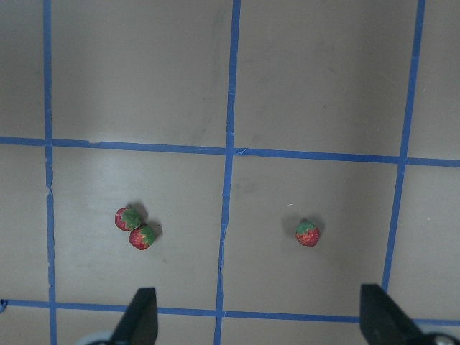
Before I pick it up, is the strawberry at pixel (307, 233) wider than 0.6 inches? Yes.
